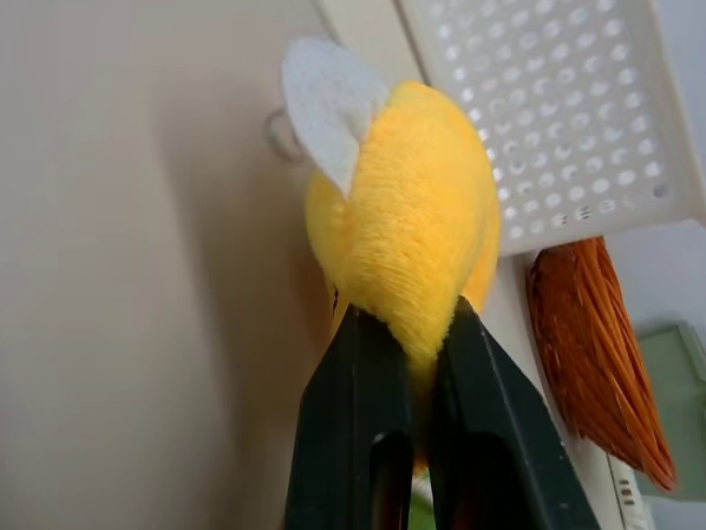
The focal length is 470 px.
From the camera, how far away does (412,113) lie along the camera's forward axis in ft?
0.29

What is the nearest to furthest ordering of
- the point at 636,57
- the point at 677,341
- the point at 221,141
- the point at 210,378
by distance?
the point at 210,378
the point at 221,141
the point at 636,57
the point at 677,341

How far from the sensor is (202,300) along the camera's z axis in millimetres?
101

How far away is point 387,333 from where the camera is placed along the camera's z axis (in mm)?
68

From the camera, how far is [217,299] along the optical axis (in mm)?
105

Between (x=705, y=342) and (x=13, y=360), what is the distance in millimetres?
800

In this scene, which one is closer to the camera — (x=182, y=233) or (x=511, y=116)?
(x=182, y=233)

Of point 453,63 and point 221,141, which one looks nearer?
point 221,141

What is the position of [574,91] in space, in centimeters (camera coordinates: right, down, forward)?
(14.0, -11.0, 29.0)

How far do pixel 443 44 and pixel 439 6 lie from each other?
0.078 feet

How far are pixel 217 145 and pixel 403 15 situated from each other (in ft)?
0.84

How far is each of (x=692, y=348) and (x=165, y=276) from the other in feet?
2.31

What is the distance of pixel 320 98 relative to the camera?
3.23 inches

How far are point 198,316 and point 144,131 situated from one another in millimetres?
43

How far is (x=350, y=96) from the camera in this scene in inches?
3.45

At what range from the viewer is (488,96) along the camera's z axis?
0.31 metres

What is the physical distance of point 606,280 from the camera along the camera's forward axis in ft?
1.25

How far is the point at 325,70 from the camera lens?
0.292ft

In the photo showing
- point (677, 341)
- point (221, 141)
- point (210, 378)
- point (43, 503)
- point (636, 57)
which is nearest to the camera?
point (43, 503)

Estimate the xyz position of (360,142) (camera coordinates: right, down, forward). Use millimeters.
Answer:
(1, -21, 80)

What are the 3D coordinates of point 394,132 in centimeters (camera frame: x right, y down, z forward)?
(0.8, -2.4, 8.3)

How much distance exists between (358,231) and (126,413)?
0.174 ft

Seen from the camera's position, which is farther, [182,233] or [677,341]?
[677,341]
